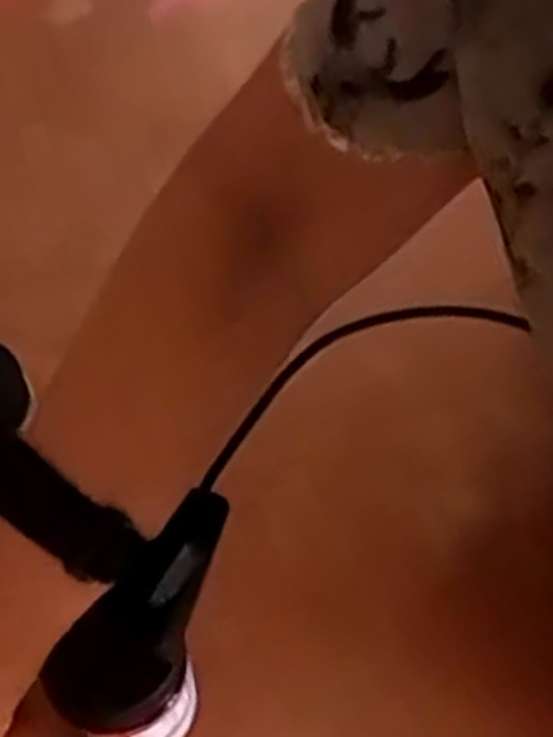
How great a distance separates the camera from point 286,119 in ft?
1.25

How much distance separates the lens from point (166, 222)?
0.39 m

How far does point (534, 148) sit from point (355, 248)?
4.09 inches

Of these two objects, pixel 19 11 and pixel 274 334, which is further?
pixel 19 11

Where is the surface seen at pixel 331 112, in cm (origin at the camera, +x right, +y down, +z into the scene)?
(1.7, -8.1, 33.9)

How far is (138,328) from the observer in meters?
0.39

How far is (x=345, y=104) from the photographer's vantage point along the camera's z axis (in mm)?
333

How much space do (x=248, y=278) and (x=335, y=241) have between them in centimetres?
3.5

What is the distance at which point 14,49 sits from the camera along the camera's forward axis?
2.846 ft

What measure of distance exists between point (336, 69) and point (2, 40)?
612 millimetres

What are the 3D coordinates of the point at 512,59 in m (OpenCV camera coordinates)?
(0.063, -0.083, 0.293)

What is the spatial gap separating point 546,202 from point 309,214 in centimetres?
9.2

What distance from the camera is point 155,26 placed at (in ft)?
3.08

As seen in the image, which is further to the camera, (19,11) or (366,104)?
(19,11)

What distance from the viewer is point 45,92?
0.87 metres

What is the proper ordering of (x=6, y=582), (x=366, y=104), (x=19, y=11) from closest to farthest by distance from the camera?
(x=366, y=104), (x=6, y=582), (x=19, y=11)

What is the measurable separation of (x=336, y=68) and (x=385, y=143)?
29 millimetres

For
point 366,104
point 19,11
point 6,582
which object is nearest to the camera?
point 366,104

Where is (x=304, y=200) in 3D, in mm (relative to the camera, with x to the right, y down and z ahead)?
(10, -61, 389)

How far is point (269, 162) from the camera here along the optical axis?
384 millimetres

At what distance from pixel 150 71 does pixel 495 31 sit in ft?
2.24

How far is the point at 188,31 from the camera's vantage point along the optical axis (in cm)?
95.0
